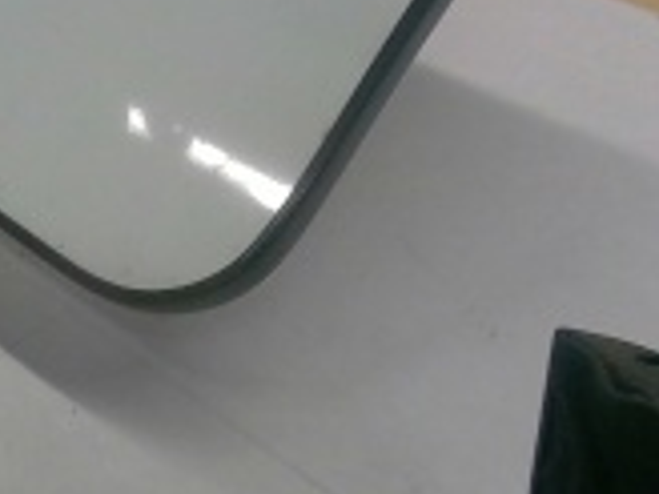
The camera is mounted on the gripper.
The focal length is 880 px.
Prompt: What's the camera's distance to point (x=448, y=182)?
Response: Roughly 0.286 meters

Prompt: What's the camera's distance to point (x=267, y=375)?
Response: Roughly 0.208 meters

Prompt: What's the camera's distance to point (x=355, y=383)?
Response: Roughly 0.212 meters

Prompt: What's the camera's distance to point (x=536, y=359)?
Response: Roughly 0.232 meters

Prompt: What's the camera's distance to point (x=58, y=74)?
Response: Roughly 0.192 meters

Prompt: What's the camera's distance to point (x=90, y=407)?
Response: Roughly 0.190 meters

